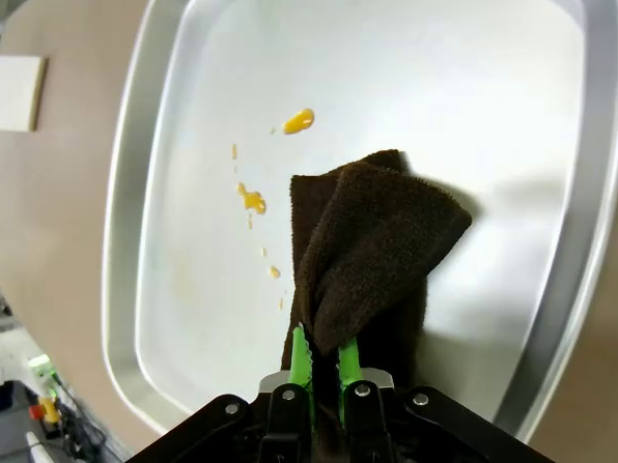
Q: Q: distance between the cloth at 378,241 and pixel 484,381?
A: 3.7 in
Q: Q: distance between pixel 431,423 and pixel 338,17?
A: 7.8 in
Q: Q: distance between pixel 0,87 and pixel 254,229?
A: 19.1 in
Q: Q: distance between pixel 339,160 and pixel 374,19?
A: 3.1 in
Q: does the cloth at 378,241 exceed 3 in in distance from the camera
(yes/no)
A: yes
Q: Estimate depth: pixel 374,19.
A: 7.0 in
Q: Relative to the camera, is pixel 254,229 nearer than pixel 339,160? (yes/no)
A: no
Q: Would you say pixel 484,381 is behind pixel 431,423, depth-wise, from the camera's view? (yes/no)
A: yes
